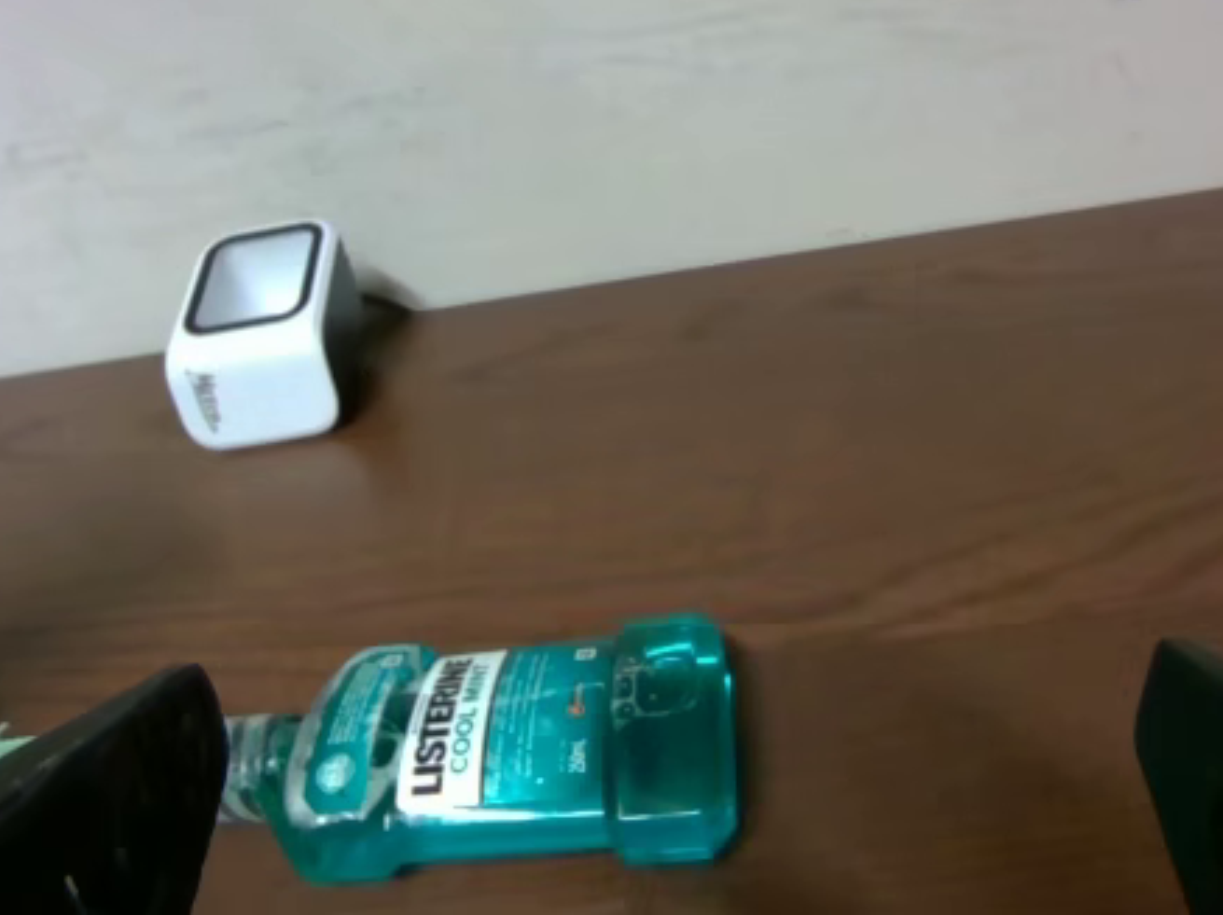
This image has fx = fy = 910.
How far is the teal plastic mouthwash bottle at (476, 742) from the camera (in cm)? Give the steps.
Real span ≈ 5.9 cm
Edge pixels: (472, 653), (483, 857)
Apparent span = √((483 − 472)² + (857 − 653)²) = 204 px
Depth = focal length × real span / apparent span = 910 × 5.9 / 204 = 26.3 cm
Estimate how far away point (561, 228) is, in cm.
58.7
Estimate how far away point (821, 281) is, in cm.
55.6
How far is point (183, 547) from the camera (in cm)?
42.9
